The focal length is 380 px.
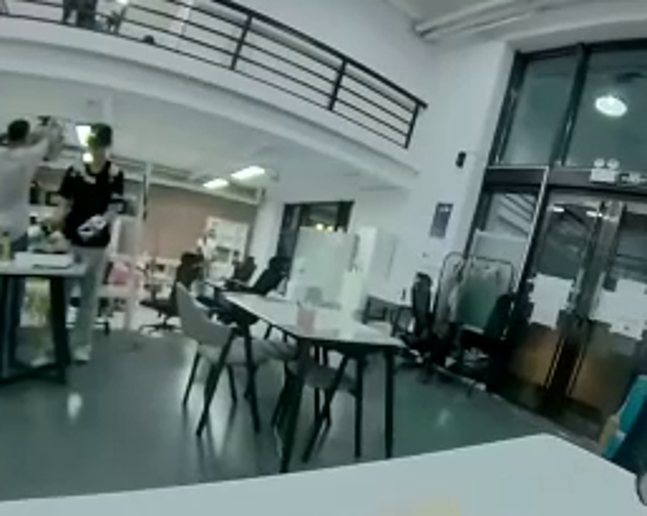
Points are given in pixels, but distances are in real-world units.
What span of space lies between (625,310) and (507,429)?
67.01 inches

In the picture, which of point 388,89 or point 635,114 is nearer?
point 635,114

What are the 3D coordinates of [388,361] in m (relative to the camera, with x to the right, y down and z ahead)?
(0.339, 0.539, 1.972)

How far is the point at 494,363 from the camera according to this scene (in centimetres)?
409.7

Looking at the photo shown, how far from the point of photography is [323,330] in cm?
180.3

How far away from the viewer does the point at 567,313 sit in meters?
3.49

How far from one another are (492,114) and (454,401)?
147.97 inches

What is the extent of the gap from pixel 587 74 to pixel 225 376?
17.341ft

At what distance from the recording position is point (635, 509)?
44.1 cm

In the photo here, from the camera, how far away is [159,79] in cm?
412.7

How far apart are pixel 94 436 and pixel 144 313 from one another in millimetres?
3631

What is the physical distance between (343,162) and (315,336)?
3968 mm

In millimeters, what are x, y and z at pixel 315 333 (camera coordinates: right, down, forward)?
(-40, 333, 1728)

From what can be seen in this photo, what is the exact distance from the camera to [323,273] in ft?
21.15

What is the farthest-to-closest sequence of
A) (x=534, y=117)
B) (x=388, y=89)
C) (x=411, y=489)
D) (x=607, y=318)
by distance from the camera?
1. (x=388, y=89)
2. (x=534, y=117)
3. (x=607, y=318)
4. (x=411, y=489)

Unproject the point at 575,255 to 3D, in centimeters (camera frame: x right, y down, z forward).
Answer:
(262.8, -18.5, 360.7)

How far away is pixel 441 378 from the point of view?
4361 millimetres

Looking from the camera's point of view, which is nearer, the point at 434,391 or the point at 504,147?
the point at 434,391

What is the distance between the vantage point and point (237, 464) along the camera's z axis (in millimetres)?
1772

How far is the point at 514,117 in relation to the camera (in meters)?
4.95

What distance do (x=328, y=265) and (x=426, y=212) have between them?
6.049 ft

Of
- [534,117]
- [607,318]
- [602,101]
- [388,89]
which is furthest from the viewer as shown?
[388,89]

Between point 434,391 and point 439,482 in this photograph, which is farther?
point 434,391
